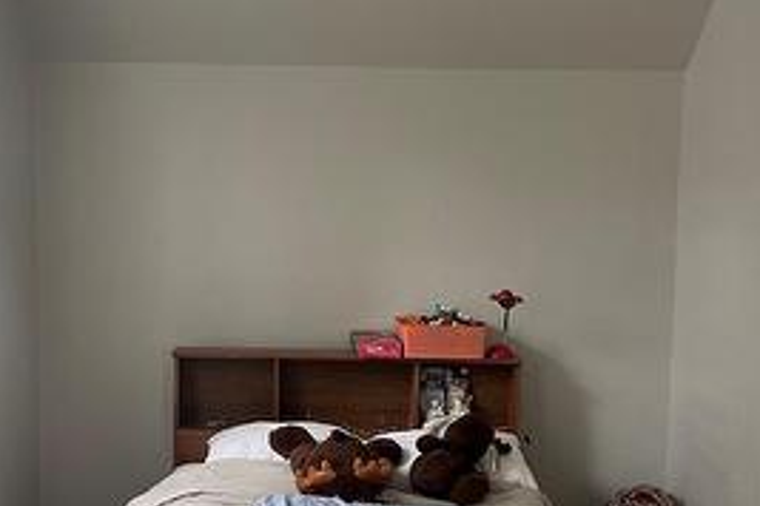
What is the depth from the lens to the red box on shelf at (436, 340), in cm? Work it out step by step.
Edges: (399, 338), (487, 343)
Actual size parallel to the image plane ≈ 35.3 cm
Apparent size = √((487 - 399)² + (343 - 338)²) = 88 px
Focal length ≈ 980 px
Distance from the camera = focal length · actual size / apparent size = 980 · 35.3 / 88 = 393.1 cm
